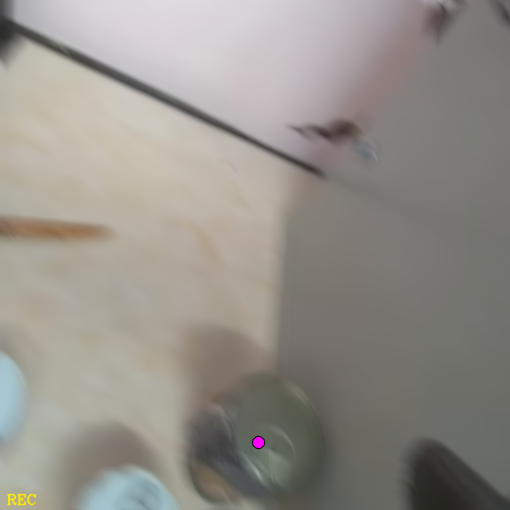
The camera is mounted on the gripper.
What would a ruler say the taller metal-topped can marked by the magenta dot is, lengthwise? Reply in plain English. It's 4.8 inches long.
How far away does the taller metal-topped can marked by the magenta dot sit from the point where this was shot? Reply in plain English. That's 12.7 inches.
